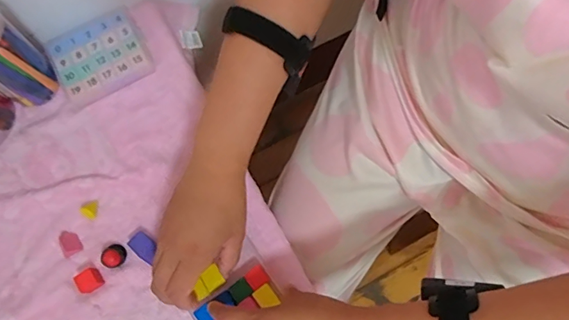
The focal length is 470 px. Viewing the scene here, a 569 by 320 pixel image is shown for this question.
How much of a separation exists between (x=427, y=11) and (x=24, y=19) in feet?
1.542

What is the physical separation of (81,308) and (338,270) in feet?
0.958

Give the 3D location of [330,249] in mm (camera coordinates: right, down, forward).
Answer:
(54, 105, 540)

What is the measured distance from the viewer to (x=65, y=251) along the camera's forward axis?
0.528 m

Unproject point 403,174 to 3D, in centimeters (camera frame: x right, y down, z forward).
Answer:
(12.9, 1.6, 49.8)

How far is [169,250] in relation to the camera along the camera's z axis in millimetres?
429

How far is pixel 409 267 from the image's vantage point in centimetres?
104.6

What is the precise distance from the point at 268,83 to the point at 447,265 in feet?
0.943

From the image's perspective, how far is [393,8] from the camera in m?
0.477

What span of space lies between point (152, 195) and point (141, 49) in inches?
7.13

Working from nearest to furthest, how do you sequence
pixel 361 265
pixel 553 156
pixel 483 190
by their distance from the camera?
1. pixel 553 156
2. pixel 483 190
3. pixel 361 265

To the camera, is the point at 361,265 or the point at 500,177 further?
the point at 361,265

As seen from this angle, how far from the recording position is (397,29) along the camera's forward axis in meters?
0.470

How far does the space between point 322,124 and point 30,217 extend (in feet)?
1.178

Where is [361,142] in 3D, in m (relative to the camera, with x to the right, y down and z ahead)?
(0.082, -0.019, 0.496)

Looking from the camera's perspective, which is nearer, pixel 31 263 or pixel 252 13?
pixel 252 13

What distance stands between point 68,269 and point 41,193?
95 mm

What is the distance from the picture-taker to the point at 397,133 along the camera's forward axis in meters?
0.494

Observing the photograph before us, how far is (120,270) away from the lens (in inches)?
20.86

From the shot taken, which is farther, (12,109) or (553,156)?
(12,109)

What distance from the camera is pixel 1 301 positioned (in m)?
0.530

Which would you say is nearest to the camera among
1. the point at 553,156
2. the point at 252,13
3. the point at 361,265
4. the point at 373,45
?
the point at 553,156

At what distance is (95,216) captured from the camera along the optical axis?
0.547 m
